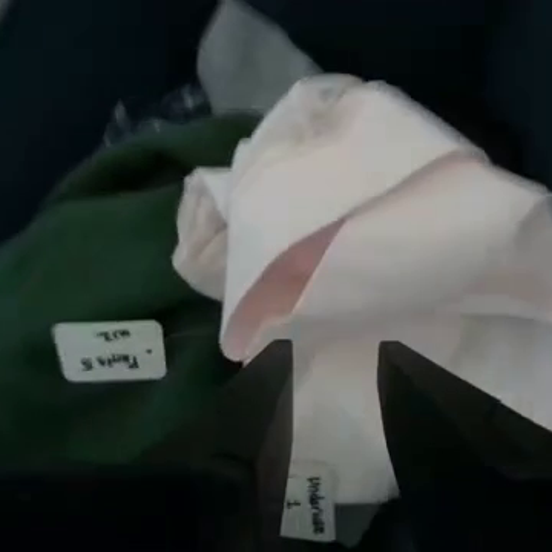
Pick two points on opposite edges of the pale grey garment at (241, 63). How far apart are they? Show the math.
Actual size ≈ 6.7 cm
Edge pixels: (207, 97), (279, 28)
Apparent size = √((279 - 207)² + (97 - 28)²) = 100 px
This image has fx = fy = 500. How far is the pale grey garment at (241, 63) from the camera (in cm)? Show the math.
Distance from the camera = focal length · actual size / apparent size = 500 · 6.7 / 100 = 33.5 cm
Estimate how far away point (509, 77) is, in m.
0.27
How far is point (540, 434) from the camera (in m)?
0.07
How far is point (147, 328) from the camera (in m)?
0.23
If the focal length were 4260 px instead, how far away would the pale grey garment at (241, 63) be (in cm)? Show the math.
Distance from the camera = focal length · actual size / apparent size = 4260 · 6.7 / 100 = 285.4 cm
